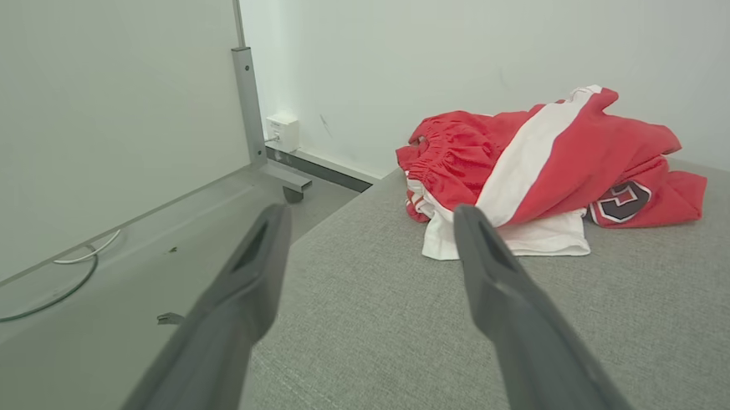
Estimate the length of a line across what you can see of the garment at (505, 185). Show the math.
Actual size: about 21.6 cm
Opposite edges: (406, 204), (664, 156)
Size in the image = sqrt((664 - 406)^2 + (204 - 156)^2) = 262 px
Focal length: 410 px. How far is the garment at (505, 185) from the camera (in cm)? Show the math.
Distance = focal length * actual size / size in the image = 410 * 21.6 / 262 = 33.8 cm
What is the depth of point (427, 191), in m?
0.334
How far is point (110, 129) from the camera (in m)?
0.752
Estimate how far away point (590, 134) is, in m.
0.341
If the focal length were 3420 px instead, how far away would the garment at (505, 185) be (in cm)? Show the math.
Distance = focal length * actual size / size in the image = 3420 * 21.6 / 262 = 282.0 cm
